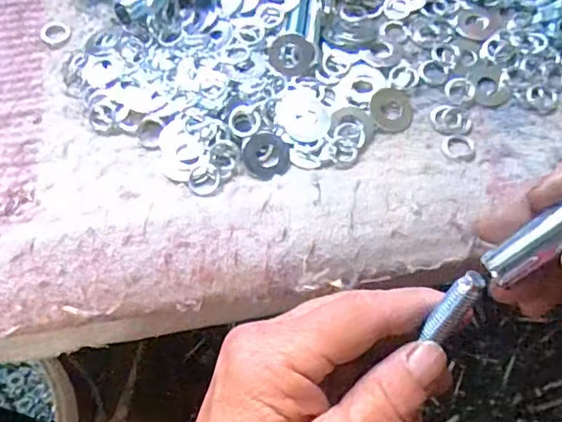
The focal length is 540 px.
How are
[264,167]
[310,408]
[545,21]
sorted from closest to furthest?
[310,408]
[264,167]
[545,21]

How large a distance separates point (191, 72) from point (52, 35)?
3.11 inches

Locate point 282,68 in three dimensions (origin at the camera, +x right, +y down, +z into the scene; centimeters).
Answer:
(0.1, -6.8, 25.7)

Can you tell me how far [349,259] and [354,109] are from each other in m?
0.074

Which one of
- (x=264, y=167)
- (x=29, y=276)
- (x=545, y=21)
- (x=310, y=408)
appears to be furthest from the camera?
(x=545, y=21)

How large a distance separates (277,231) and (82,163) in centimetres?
9.5

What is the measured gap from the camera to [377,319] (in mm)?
181

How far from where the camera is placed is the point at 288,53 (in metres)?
0.259

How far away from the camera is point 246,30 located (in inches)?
10.40

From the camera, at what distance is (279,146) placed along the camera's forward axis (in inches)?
9.61

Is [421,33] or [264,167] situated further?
[421,33]

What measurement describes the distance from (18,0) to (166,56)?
9.2 cm

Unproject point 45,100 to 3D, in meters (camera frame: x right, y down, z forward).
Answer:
(-0.113, -0.053, 0.260)

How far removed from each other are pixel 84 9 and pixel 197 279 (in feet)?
0.532

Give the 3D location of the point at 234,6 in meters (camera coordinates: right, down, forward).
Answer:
(-0.023, -0.103, 0.273)

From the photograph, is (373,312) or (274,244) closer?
(373,312)

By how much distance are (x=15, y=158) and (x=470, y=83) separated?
21.4cm

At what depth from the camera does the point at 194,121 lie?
248 mm

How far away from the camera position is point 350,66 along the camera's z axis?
26.2 cm

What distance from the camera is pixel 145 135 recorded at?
24.9 centimetres

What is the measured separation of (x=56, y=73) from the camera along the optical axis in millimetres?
267

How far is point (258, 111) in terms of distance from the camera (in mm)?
245

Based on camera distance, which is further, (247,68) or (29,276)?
(247,68)
